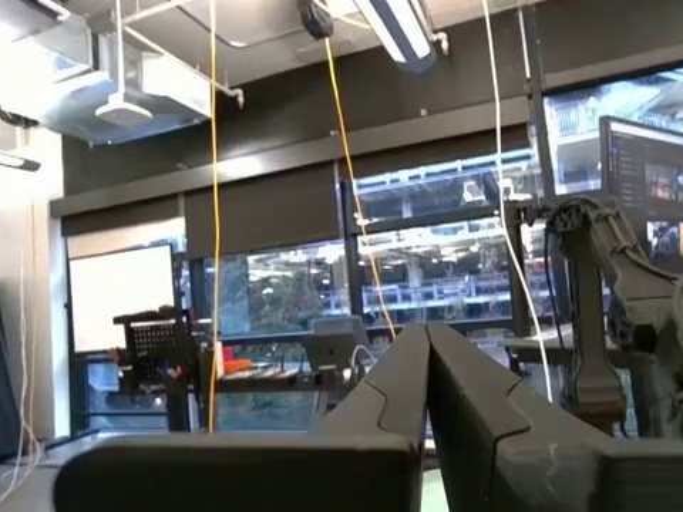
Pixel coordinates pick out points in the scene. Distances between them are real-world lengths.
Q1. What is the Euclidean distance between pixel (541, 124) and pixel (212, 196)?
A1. 2.61 m

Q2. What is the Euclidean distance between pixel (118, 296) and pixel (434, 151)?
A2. 2.68 m

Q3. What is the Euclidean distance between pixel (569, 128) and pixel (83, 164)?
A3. 4.13 m

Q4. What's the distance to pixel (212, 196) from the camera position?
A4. 3.94 m

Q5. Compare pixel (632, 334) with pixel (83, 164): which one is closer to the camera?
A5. Pixel (632, 334)

